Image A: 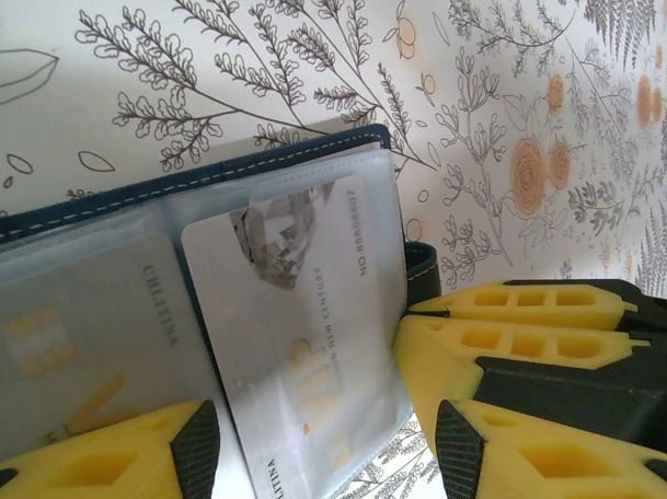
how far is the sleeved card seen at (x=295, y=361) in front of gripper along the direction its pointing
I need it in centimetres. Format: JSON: {"answer_cm": 1.7}
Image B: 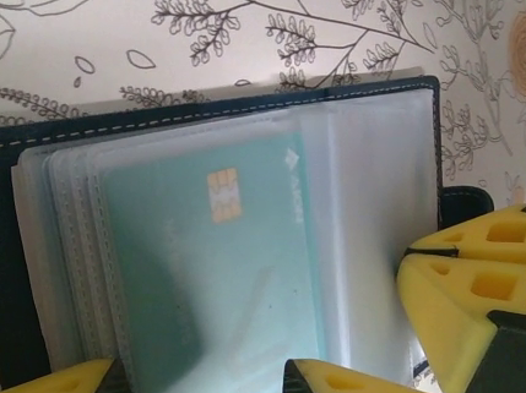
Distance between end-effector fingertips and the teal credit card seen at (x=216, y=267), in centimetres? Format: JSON {"answer_cm": 2.5}
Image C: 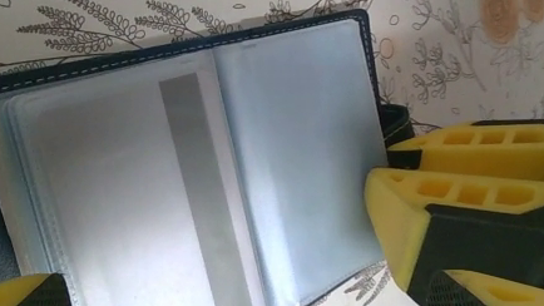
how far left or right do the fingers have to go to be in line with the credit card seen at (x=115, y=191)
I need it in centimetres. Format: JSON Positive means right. {"right_cm": -3.5}
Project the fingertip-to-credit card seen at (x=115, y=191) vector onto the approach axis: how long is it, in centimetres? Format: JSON {"answer_cm": 4.0}
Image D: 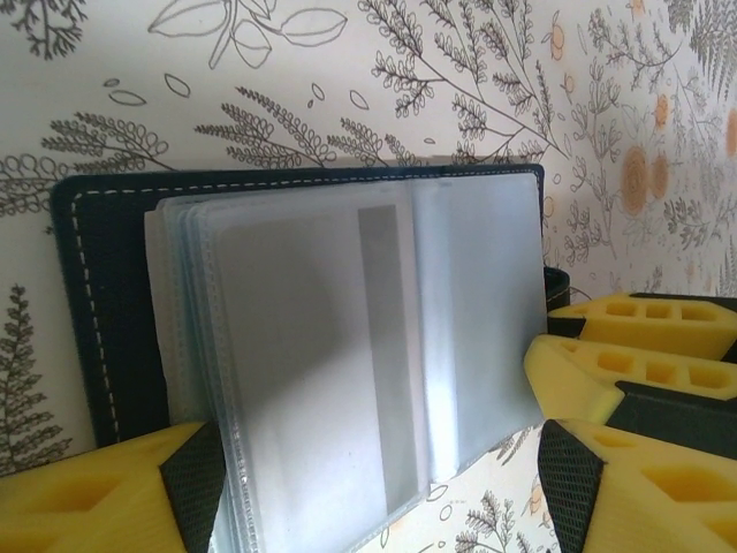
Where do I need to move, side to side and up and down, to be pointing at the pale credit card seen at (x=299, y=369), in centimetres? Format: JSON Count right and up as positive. {"right_cm": -1.8, "up_cm": 1.0}
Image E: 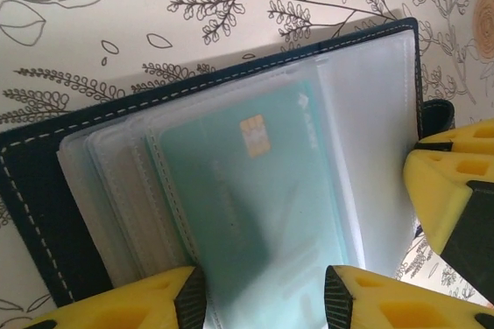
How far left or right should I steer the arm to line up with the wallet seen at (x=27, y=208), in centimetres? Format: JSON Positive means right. {"right_cm": -5.5}
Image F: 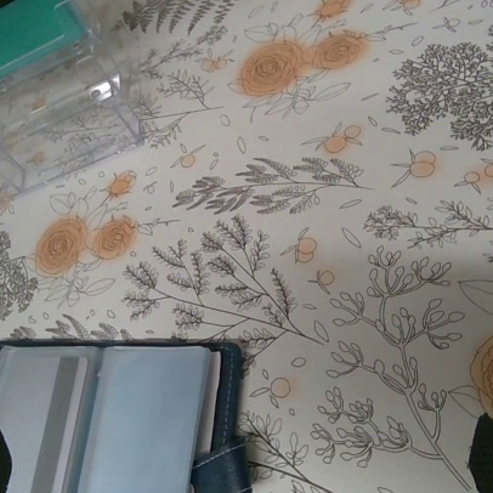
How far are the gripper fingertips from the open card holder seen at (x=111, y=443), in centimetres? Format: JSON {"answer_cm": 14.6}
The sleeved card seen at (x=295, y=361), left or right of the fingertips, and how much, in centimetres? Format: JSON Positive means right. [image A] {"right_cm": -0.8}
